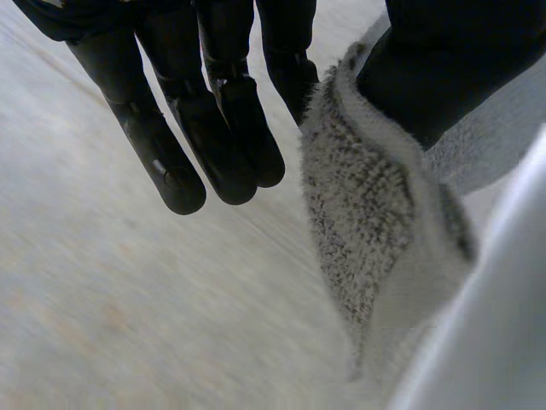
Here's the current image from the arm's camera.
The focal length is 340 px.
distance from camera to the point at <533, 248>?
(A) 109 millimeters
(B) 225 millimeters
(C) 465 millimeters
C
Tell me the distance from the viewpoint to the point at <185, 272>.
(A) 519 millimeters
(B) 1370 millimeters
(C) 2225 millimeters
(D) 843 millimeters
A
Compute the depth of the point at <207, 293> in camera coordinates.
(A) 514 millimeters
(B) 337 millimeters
A
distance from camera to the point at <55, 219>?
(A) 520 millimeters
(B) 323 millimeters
A
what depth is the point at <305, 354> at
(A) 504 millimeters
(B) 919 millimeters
A
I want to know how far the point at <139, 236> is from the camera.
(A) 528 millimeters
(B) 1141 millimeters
A
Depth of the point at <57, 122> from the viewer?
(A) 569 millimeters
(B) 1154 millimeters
A
